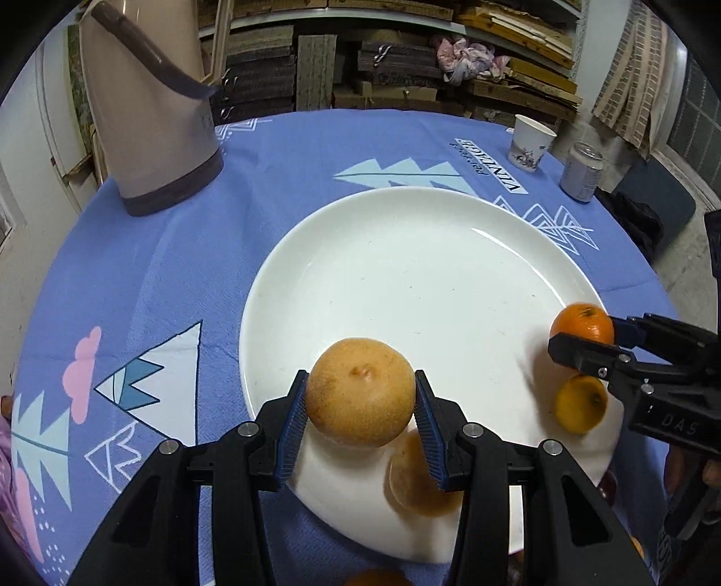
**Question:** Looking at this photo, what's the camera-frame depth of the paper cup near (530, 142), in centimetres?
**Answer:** 31.7 centimetres, roughly.

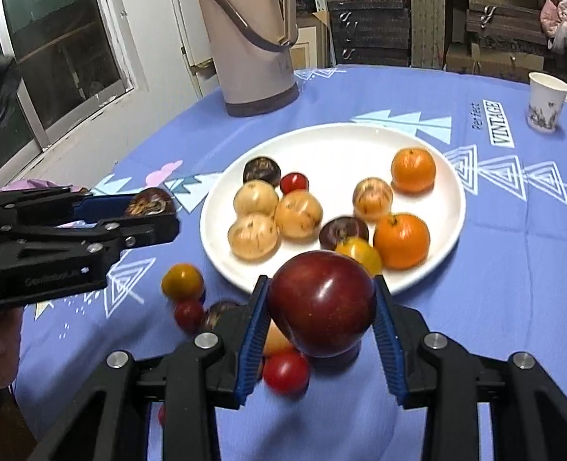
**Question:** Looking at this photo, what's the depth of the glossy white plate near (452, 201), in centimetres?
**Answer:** 24.6 centimetres, roughly.

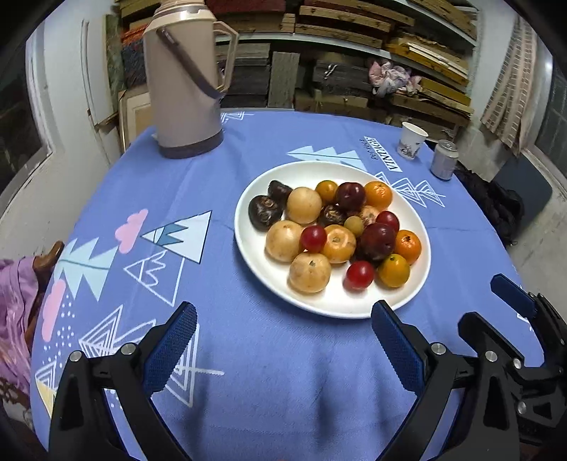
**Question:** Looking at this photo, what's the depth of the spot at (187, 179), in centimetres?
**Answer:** 35.6 centimetres, roughly.

